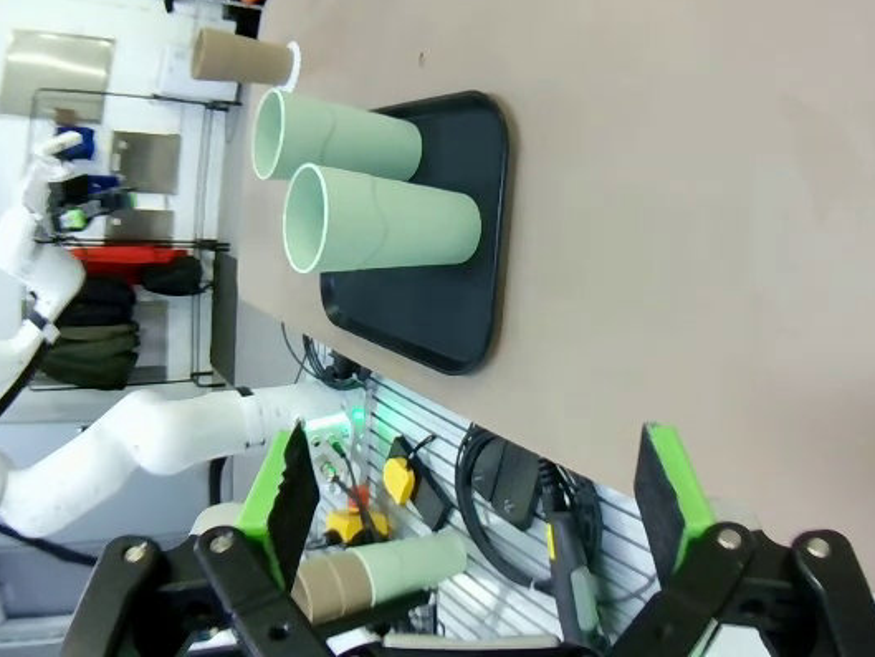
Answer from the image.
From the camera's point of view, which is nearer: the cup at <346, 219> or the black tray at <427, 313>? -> That would be the cup.
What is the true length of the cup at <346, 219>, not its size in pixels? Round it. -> That's around 17 cm.
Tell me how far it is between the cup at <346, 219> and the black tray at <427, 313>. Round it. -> 19 cm or so.
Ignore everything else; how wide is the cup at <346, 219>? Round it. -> Close to 7 cm.
